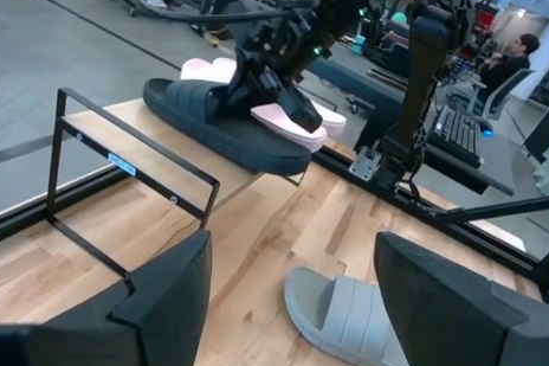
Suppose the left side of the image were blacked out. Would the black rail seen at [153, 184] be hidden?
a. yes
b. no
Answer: a
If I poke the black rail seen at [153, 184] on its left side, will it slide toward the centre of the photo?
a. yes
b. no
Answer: a
